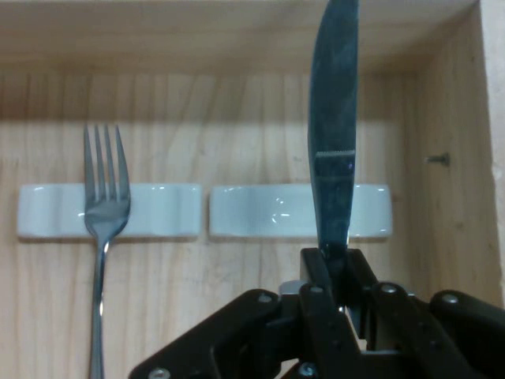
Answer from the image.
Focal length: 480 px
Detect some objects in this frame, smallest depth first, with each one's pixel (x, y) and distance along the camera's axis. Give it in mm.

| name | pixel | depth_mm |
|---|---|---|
| metal screw | [448, 298] | 133 |
| metal screw | [263, 298] | 135 |
| metal screw | [387, 288] | 137 |
| metal screw | [443, 159] | 270 |
| silver fork | [106, 215] | 295 |
| white ceramic cutlery rest | [287, 211] | 296 |
| white ceramic cutlery rest | [56, 211] | 298 |

